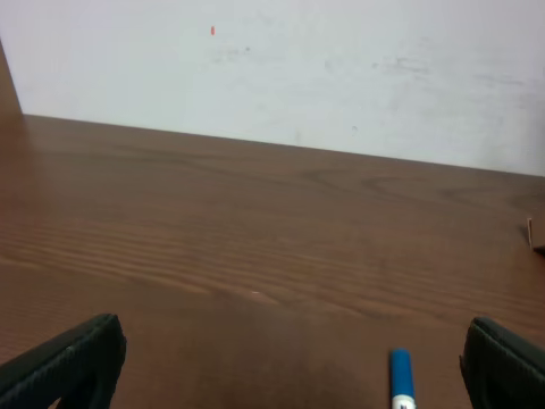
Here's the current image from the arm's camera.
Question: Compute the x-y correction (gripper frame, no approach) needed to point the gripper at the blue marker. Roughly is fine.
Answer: right: 8 cm, then down: 15 cm

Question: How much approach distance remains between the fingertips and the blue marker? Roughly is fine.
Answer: 10 cm

